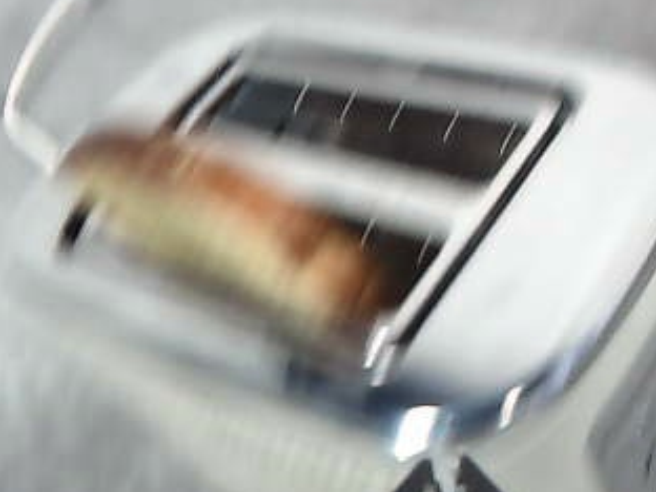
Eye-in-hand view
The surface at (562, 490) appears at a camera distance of 26.3 cm.
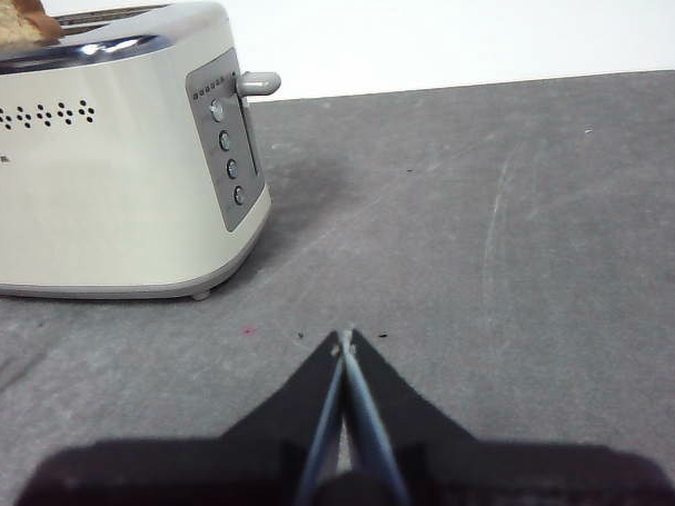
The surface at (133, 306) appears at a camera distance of 37.7 cm.
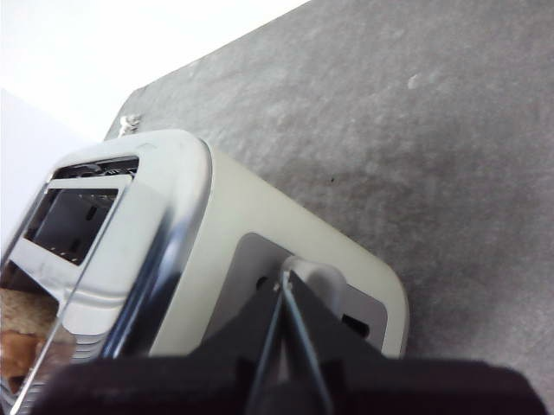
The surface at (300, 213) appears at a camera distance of 18.8 cm.
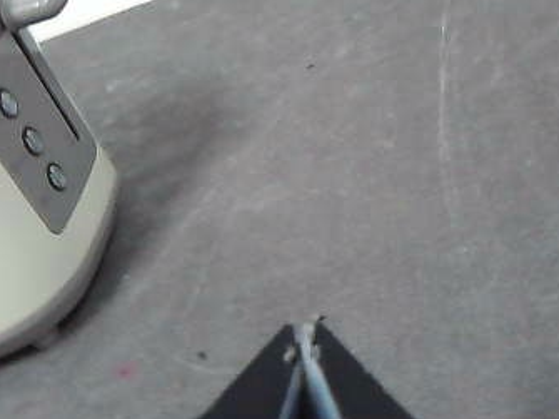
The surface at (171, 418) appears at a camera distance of 30.4 cm.
